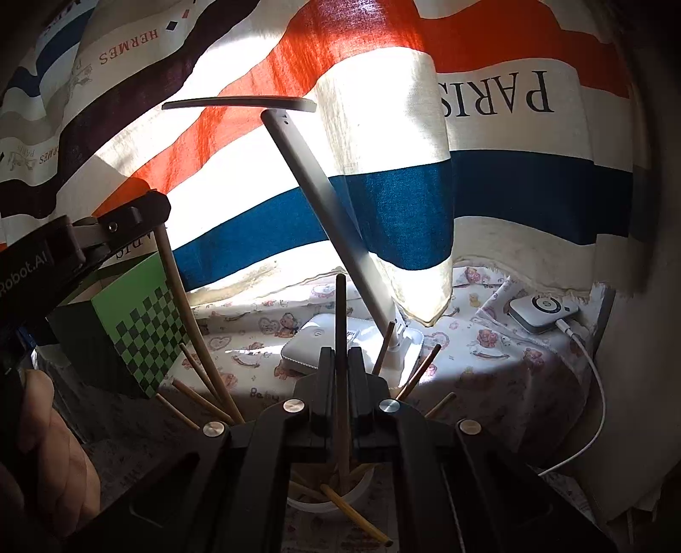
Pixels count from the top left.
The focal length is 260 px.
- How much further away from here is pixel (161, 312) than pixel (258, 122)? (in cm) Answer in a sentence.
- Depth-wise, pixel (161, 312) exceeds pixel (258, 122) by 5.5 centimetres.
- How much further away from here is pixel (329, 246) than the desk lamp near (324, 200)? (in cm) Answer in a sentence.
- Depth-wise, pixel (329, 246) exceeds the desk lamp near (324, 200) by 9.5 centimetres.
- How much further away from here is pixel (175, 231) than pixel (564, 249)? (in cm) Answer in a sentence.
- Depth-wise, pixel (175, 231) exceeds pixel (564, 249) by 15.4 centimetres.
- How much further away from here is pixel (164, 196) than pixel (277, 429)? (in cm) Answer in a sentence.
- Depth-wise, pixel (164, 196) exceeds pixel (277, 429) by 4.3 centimetres.
